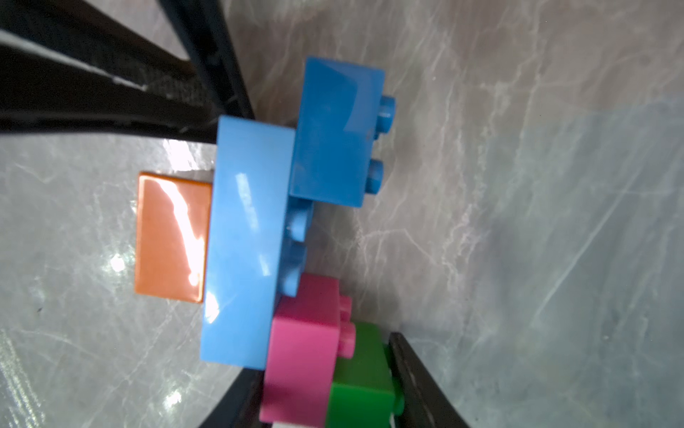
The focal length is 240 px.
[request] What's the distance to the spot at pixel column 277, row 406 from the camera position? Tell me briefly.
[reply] Approximately 0.071 metres.
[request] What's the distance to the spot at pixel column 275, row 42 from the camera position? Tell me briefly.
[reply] Approximately 0.086 metres.
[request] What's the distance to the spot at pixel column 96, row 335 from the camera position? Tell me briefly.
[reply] Approximately 0.105 metres.
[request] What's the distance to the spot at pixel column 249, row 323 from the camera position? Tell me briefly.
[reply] Approximately 0.067 metres.
